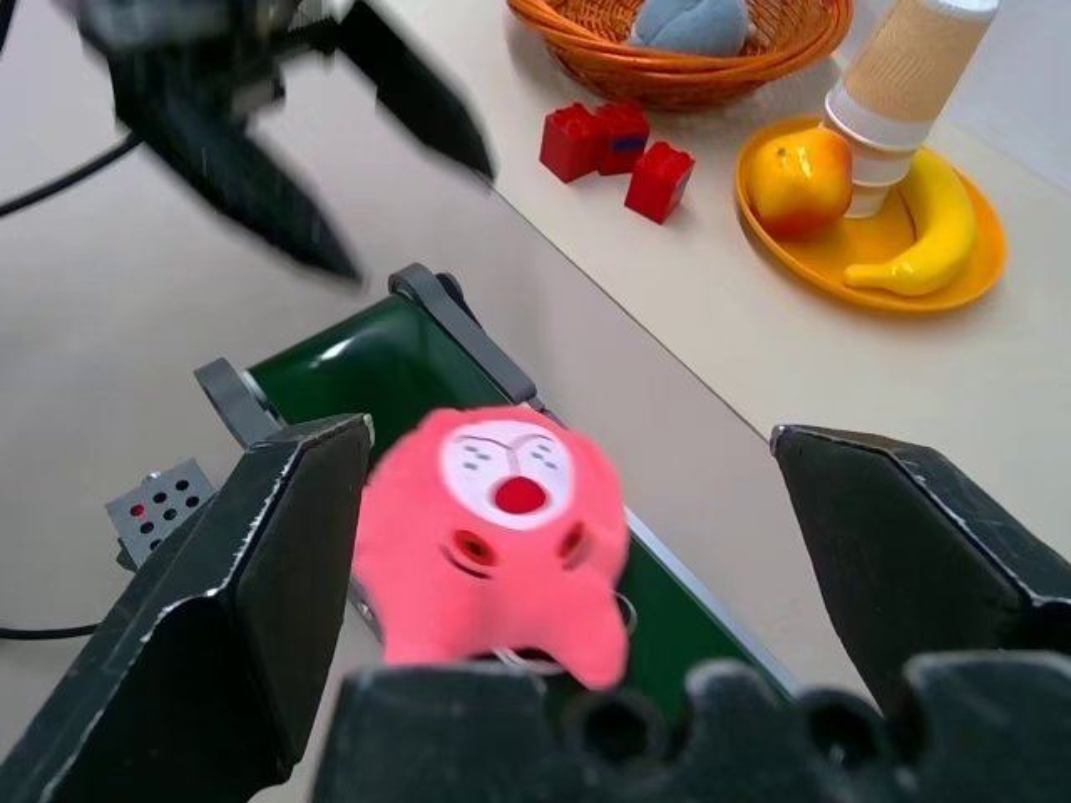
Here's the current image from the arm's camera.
Q: In this image, is the toy at (660,176) narrower than 0.91 inches? Return a boolean.
A: false
Q: Give the depth of the yellow plate at (876,238) relative to the camera.
A: 18 inches
Q: How far away does the pink plush at (492,531) sit from the point where this was shot?
A: 8 inches
Q: Please give distance of the toy at (660,176) from the yellow plate at (876,238).
A: 6 inches
